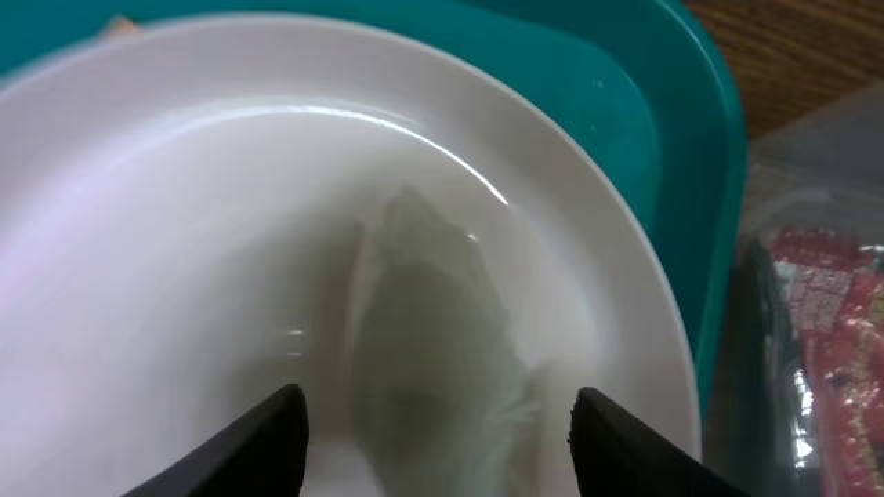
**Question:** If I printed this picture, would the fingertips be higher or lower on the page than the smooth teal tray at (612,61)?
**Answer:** lower

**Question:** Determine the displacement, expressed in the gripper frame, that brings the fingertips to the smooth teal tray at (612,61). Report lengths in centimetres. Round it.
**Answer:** 5 cm to the right, 7 cm up, 7 cm forward

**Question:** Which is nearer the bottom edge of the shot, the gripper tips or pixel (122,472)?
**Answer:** pixel (122,472)

